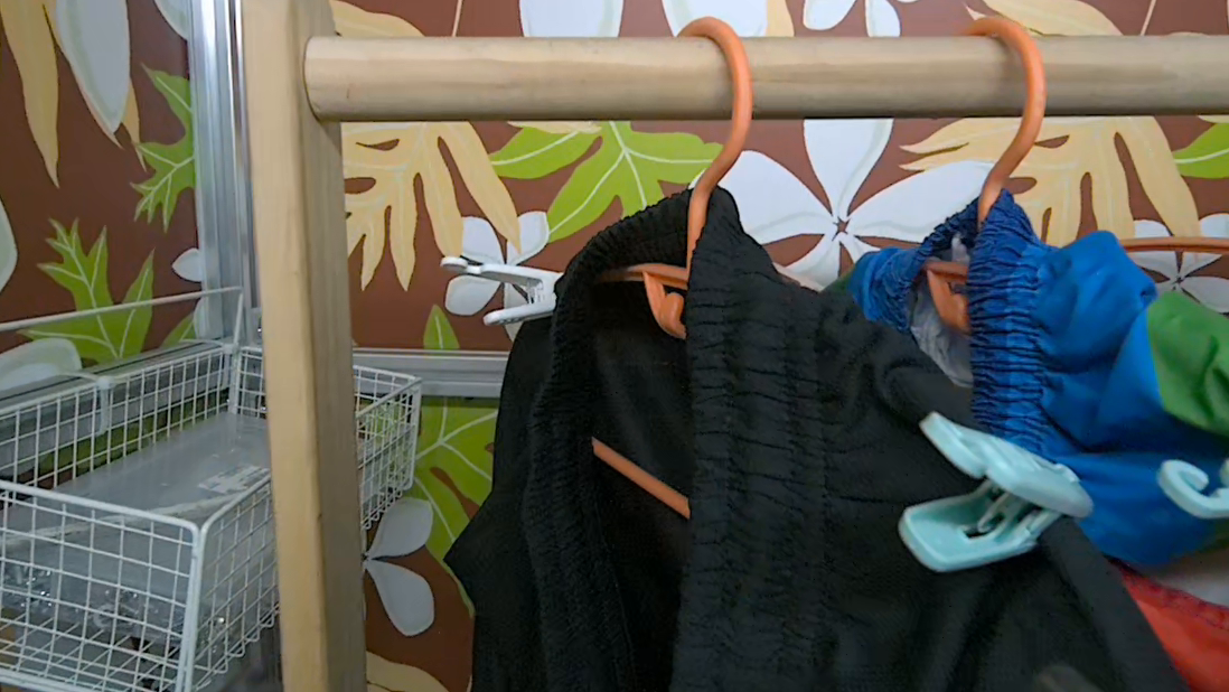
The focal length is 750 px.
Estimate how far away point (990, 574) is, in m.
0.200
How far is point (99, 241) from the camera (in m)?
0.481
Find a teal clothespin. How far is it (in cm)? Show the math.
Pixel: (973, 529)
Opposite edges: (966, 568), (1015, 444)
Apparent size = sqrt((1015 - 966)^2 + (568 - 444)^2) = 133 px
Physical size ≈ 3.2 cm
Distance from the camera = focal length * physical size / apparent size = 750 * 3.2 / 133 = 18.0 cm
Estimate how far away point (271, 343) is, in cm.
26.4
